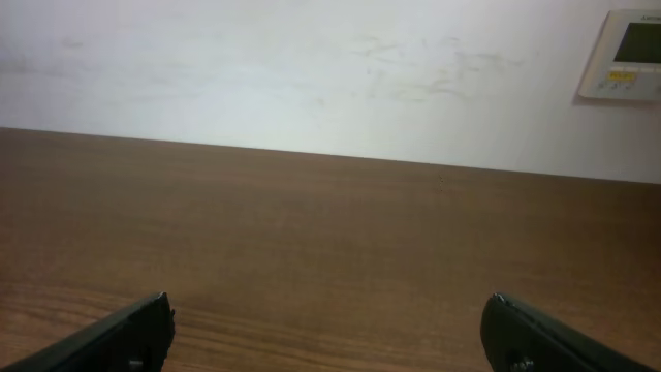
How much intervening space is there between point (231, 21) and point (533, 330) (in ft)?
1.97

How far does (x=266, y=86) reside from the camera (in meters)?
0.59

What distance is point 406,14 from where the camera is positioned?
0.52 meters

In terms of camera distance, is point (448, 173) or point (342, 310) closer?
point (342, 310)

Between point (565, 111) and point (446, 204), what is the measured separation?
0.27 metres

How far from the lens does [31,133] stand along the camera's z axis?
672 mm

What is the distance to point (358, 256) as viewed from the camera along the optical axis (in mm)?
384

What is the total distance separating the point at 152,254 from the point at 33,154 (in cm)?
41.4

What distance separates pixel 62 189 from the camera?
1.600 ft

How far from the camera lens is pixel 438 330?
30.1 cm

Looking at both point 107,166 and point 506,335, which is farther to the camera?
point 107,166

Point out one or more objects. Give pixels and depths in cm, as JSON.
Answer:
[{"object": "white wall", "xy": [310, 72], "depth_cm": 57.4}, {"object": "wall control panel", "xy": [624, 55], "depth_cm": 49.4}]

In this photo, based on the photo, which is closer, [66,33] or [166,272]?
[166,272]

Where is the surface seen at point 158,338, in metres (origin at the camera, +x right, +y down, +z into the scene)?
(-0.044, 0.040, 0.087)

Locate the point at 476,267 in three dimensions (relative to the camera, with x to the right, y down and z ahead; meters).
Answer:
(0.168, 0.093, 0.377)

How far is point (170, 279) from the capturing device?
0.34m

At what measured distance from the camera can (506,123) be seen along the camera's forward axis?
572mm

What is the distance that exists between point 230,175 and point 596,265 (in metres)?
0.51
